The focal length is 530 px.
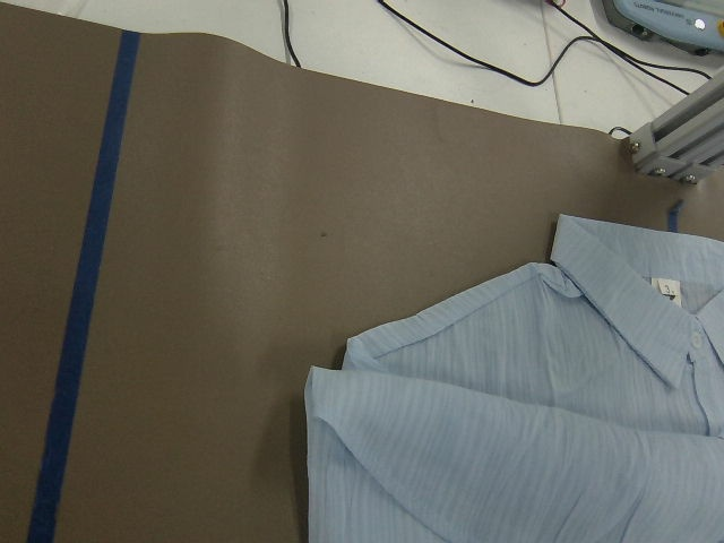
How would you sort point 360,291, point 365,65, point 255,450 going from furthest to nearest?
point 365,65 > point 360,291 > point 255,450

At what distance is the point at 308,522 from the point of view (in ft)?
0.83

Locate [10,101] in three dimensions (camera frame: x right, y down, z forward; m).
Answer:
(-0.185, -0.091, 0.275)

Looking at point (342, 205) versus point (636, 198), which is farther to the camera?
point (636, 198)

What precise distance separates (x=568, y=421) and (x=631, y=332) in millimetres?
98

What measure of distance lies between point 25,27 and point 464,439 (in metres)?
0.33

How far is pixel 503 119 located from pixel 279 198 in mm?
187

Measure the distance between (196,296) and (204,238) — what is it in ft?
0.11

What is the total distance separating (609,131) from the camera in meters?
0.58

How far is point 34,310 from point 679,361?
1.288ft

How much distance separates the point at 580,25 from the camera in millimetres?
630

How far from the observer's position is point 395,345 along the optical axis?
0.30m

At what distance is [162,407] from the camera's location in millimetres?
250

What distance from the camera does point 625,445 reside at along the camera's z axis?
0.32 meters

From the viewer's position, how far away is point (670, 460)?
1.096 ft

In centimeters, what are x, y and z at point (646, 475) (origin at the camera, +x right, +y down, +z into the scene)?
(17.6, 12.4, 32.4)

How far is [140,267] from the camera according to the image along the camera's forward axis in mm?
268

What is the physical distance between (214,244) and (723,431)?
1.170ft

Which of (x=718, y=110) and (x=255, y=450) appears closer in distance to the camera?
(x=255, y=450)

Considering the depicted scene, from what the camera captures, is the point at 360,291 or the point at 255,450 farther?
the point at 360,291

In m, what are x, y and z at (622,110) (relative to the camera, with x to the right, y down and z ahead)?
(0.297, -0.188, 0.601)

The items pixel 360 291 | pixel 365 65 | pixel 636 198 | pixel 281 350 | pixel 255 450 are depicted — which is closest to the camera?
pixel 255 450

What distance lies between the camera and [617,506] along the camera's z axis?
1.022ft
